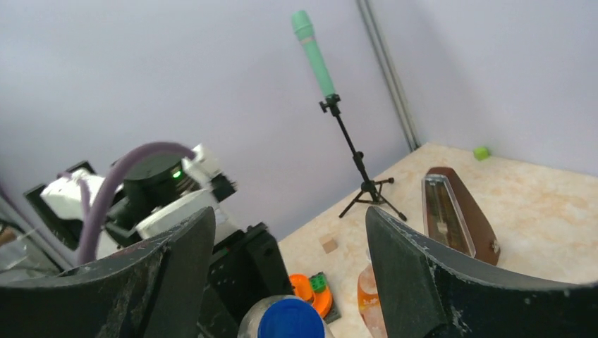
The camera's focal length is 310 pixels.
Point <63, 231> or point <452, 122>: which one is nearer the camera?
point <63, 231>

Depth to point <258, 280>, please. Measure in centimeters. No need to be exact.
23

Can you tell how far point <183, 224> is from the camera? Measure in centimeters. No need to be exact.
11

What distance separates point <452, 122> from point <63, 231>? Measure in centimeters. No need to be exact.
89

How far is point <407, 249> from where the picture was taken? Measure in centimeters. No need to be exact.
9

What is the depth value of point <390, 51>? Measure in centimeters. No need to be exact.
89

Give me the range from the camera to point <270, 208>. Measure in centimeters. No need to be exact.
91

